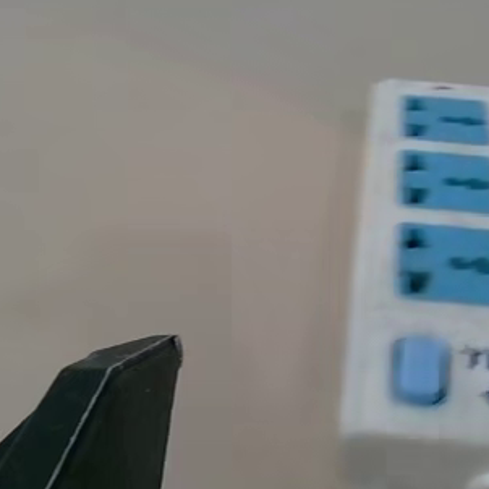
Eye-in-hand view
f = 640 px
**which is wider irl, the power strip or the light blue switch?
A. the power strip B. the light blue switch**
A

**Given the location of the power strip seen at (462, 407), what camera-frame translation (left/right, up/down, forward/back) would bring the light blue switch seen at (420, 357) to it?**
right by 0.4 inches, then down by 0.5 inches, then back by 0.1 inches

